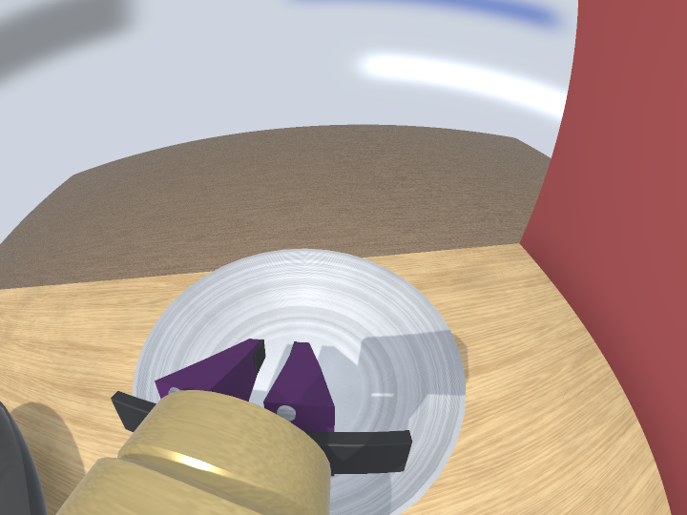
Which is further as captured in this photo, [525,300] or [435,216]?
[435,216]

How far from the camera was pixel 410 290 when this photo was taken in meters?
0.172

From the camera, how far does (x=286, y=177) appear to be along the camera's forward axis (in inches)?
94.23

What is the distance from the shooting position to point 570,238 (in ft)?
0.698

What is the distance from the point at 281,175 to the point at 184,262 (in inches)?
50.76

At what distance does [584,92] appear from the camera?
15.3cm

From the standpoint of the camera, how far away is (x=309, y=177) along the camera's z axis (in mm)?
2386

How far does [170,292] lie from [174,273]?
1.471 m

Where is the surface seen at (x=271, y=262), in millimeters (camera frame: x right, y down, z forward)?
(-53, 4, 198)

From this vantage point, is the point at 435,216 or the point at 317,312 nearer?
the point at 317,312

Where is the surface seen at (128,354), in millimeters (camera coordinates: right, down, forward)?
(-170, 76, 161)

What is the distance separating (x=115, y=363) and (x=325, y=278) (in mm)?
185

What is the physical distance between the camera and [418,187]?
2.276 m

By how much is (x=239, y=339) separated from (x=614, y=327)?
1.040 feet

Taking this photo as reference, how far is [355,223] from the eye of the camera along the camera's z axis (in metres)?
1.811

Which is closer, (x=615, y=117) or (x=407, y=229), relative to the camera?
(x=615, y=117)

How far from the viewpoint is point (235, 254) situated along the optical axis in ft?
5.110
